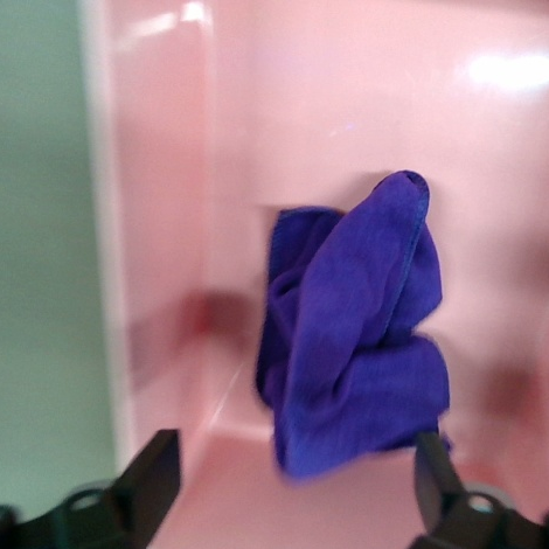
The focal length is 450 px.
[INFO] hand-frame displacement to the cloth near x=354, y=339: 2.4 centimeters right, 1.9 centimeters up and 8.3 centimeters forward
